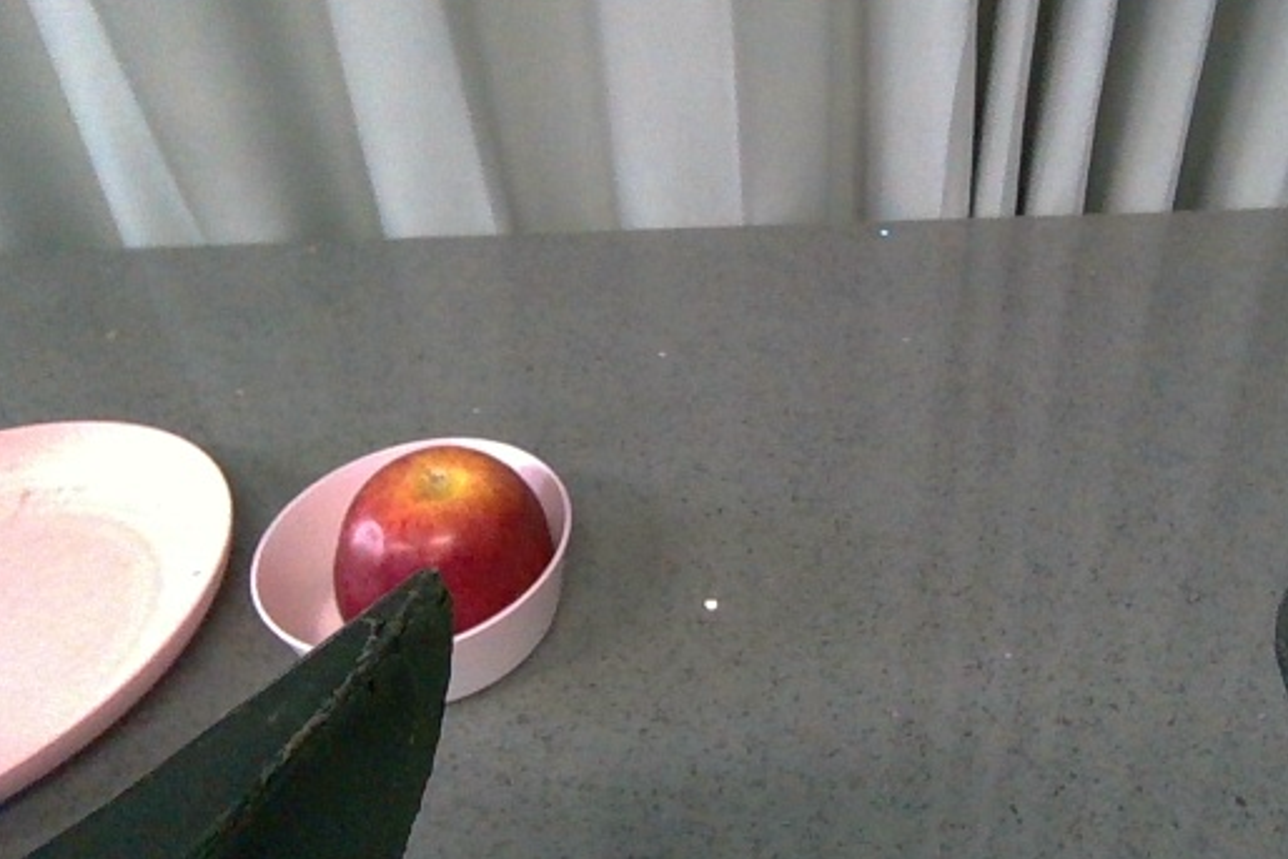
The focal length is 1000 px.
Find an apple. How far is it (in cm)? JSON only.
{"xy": [444, 507], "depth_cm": 35.7}
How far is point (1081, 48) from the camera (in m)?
0.641
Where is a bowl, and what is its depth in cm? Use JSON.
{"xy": [294, 589], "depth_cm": 38.1}
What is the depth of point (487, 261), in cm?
68.8
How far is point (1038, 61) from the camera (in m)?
0.663
